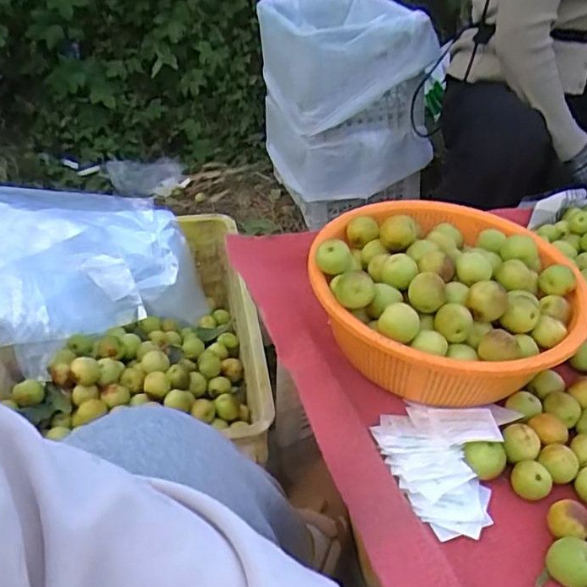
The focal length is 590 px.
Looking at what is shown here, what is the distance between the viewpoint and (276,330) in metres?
0.581

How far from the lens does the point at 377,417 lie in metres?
0.540

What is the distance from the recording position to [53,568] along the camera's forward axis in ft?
0.812

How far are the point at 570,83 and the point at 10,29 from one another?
4.363 feet

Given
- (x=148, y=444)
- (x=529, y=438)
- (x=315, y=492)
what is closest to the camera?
(x=148, y=444)

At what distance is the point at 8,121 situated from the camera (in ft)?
5.934

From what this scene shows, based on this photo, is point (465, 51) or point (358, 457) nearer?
point (358, 457)

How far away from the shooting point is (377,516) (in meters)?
0.427

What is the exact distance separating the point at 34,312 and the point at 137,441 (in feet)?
1.468

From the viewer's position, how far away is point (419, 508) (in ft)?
1.508

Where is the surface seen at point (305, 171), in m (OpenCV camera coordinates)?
(0.031, -0.299, 1.454)

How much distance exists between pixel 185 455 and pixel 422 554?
17.9cm

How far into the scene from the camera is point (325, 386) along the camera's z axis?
550 millimetres

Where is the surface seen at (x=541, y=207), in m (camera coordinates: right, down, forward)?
(0.345, -0.119, 0.811)

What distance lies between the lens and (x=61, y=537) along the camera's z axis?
0.247 m

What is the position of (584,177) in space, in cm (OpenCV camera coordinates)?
(55.5, -22.1, 111.0)

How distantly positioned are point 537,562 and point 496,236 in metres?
0.338

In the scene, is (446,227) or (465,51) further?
(465,51)

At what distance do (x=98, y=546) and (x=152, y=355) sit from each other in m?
0.573

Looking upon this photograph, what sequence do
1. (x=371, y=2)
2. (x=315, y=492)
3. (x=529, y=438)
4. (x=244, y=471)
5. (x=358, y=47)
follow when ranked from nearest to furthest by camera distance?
(x=244, y=471) → (x=529, y=438) → (x=315, y=492) → (x=358, y=47) → (x=371, y=2)

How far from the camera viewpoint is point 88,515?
10.03 inches

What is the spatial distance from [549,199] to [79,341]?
681mm

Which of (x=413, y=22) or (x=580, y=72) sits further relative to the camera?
(x=413, y=22)
